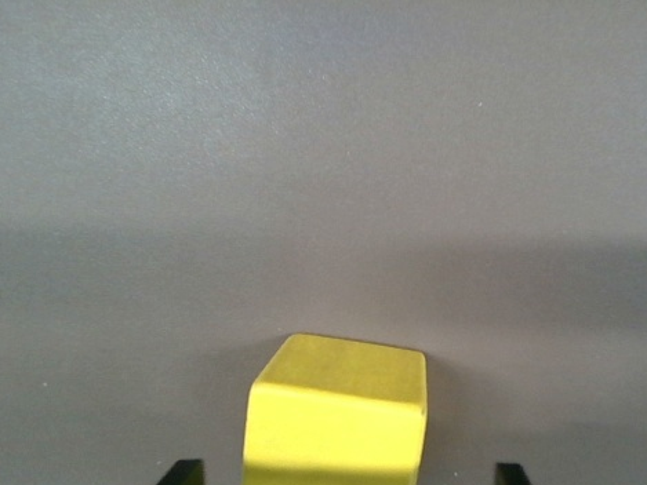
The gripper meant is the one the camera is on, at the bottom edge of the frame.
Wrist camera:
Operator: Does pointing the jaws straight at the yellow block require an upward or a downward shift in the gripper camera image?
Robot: Up
